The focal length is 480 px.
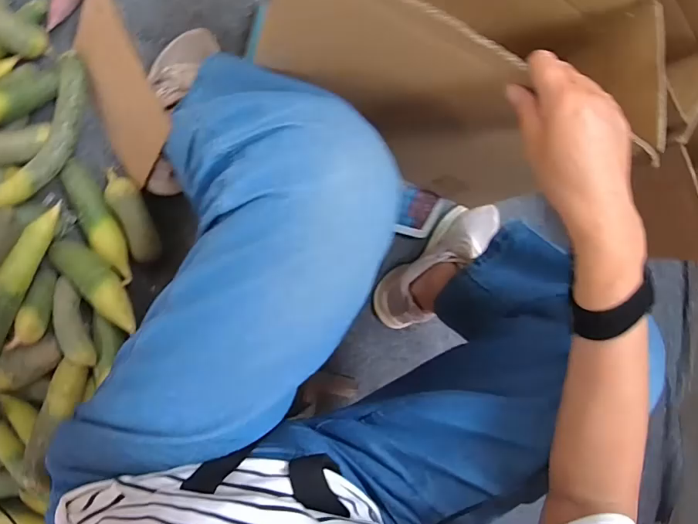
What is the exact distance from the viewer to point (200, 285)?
0.296m

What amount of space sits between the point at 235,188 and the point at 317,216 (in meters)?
0.060

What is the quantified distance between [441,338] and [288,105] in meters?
0.555

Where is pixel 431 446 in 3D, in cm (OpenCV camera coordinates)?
(7.9, 16.3, 39.8)

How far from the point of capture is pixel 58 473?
0.341 metres

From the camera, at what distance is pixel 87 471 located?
1.056 feet

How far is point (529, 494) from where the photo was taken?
34.7cm

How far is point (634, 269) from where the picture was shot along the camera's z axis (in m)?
0.261

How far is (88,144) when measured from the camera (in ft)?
2.038

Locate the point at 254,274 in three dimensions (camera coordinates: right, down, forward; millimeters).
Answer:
(-55, 7, 276)

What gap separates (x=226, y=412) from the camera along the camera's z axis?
310 millimetres

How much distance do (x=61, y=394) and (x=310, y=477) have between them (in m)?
0.434

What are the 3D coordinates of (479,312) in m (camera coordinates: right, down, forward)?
(0.145, 0.056, 0.509)

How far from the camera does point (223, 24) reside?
2.165 feet

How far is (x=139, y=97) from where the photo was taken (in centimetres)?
49.2
